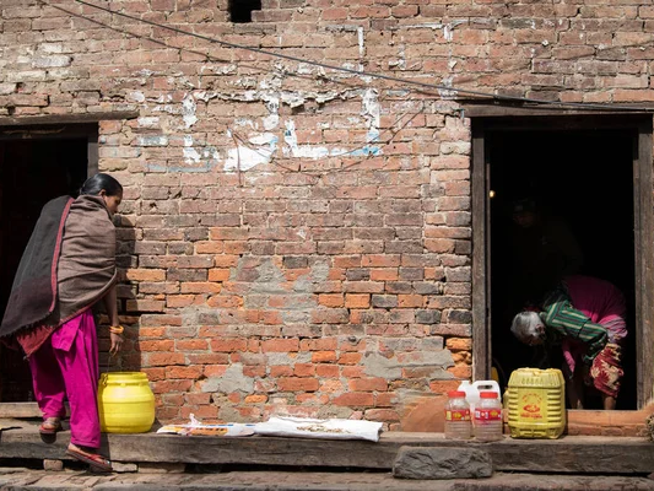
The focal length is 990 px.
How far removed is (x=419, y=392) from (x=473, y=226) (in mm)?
1168

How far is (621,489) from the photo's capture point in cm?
579

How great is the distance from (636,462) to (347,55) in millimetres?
3204

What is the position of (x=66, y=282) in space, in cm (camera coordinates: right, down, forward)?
(-165, 24, 629)

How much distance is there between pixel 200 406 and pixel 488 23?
323 cm

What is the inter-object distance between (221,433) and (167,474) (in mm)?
435

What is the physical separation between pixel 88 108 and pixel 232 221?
1301mm

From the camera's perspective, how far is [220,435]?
624cm

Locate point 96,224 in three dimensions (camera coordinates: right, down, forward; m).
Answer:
(-1.49, -0.14, 6.42)

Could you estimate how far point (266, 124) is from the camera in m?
6.79

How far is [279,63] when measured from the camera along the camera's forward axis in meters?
6.81

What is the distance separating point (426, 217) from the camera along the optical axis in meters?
6.64

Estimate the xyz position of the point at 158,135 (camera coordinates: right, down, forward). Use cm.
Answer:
(-116, -76, 686)

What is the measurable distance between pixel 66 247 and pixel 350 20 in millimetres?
2429

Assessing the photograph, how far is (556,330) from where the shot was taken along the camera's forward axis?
717cm

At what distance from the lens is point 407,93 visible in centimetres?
671

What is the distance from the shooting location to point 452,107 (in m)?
6.69

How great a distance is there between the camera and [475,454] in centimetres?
598
